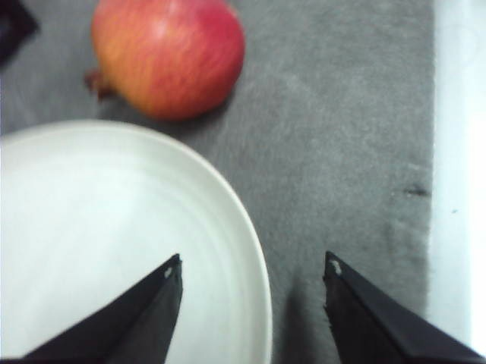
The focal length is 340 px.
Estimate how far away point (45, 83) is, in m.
0.255
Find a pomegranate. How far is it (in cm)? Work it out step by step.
Pixel: (169, 54)
Opposite edges: (98, 60), (242, 60)
Span in the image = 242 - 98 = 144 px
Physical span ~ 7.3 cm
Depth = focal length * physical span / span in the image = 340 * 7.3 / 144 = 17.2 cm
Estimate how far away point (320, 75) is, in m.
0.221
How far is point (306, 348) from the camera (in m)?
0.141
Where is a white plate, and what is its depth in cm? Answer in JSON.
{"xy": [105, 197], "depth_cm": 19.3}
